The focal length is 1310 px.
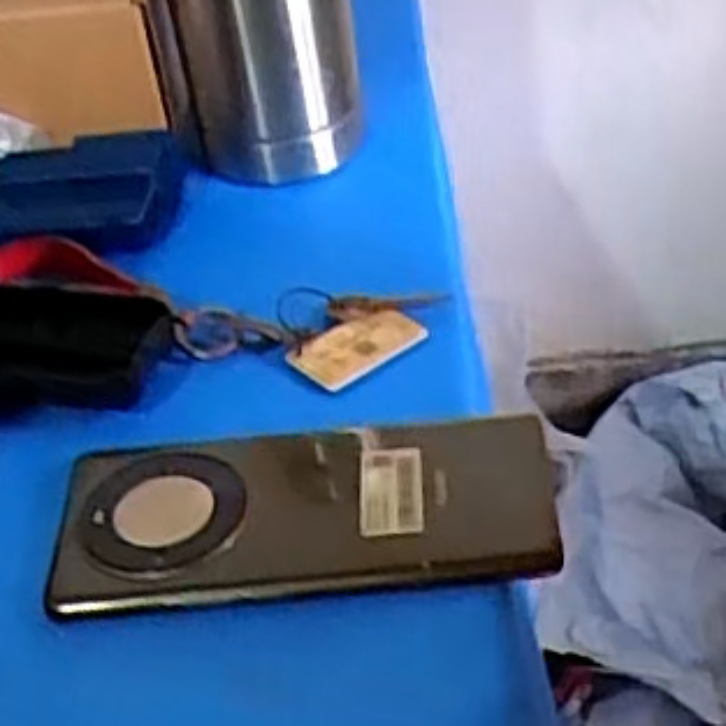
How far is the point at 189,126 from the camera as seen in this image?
61.0 centimetres

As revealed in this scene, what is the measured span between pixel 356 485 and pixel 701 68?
589 millimetres

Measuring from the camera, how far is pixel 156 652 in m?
0.404

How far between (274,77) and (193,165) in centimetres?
5.6

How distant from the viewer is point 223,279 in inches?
23.19

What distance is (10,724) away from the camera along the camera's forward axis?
389 millimetres

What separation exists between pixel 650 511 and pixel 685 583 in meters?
0.060

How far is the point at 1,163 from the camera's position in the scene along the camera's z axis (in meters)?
0.588

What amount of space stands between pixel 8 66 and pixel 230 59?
99 mm

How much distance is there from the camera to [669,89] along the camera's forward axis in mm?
934

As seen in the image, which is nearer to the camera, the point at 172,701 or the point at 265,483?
the point at 172,701

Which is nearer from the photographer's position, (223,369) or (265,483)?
(265,483)

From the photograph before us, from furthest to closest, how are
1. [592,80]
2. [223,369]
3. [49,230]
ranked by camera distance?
[592,80], [49,230], [223,369]

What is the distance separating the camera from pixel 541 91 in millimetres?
926

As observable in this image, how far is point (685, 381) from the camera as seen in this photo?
974 millimetres

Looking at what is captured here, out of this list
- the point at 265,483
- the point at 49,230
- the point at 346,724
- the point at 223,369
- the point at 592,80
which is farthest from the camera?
the point at 592,80

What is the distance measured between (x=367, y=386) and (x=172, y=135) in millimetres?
184

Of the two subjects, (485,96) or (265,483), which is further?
(485,96)

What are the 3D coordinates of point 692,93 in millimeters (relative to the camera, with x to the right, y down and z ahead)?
(238, -194, 940)

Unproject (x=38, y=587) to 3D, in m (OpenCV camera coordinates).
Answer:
(-0.103, 0.072, 0.427)

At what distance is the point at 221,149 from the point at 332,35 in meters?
0.073

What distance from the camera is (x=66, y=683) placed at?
39.8 centimetres

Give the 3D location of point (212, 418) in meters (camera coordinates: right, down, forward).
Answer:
(-0.054, 0.021, 0.486)
